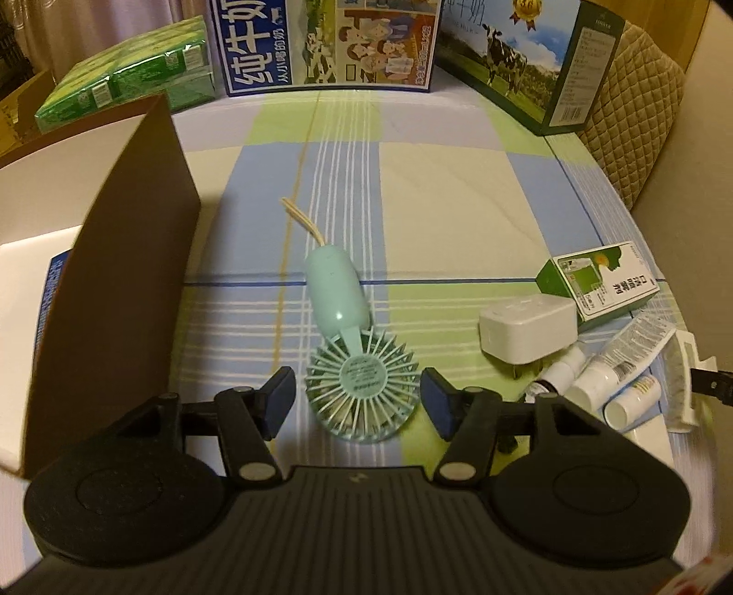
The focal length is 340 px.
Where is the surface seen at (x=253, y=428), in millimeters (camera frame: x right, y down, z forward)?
(-26, 34, 77)

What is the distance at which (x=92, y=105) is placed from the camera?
0.965 ft

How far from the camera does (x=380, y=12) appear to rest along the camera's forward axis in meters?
0.304

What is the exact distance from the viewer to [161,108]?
0.599 ft

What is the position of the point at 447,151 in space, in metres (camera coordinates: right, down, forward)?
(0.095, -0.148, 0.332)

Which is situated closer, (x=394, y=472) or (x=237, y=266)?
(x=394, y=472)

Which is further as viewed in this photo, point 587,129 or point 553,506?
point 587,129

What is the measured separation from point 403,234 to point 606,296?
0.558 feet

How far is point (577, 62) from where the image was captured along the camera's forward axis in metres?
0.272

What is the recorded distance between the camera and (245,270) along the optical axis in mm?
247

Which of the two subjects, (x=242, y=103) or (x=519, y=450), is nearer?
(x=519, y=450)

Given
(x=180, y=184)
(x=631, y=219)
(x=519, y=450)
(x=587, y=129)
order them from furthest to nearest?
(x=587, y=129) → (x=631, y=219) → (x=180, y=184) → (x=519, y=450)

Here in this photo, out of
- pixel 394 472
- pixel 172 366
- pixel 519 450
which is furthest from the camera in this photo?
pixel 172 366

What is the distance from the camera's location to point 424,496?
0.053 metres

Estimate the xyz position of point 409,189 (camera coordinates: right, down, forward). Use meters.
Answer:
(0.046, -0.091, 0.297)

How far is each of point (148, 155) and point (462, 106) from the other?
381 mm

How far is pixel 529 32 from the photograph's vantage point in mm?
281

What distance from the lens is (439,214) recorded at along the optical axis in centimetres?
28.2

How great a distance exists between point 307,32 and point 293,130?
5.43 inches

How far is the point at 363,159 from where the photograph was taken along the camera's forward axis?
31.9 cm

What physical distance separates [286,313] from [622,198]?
83.5cm

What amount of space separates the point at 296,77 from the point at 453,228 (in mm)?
297

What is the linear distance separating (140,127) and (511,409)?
9.17 inches
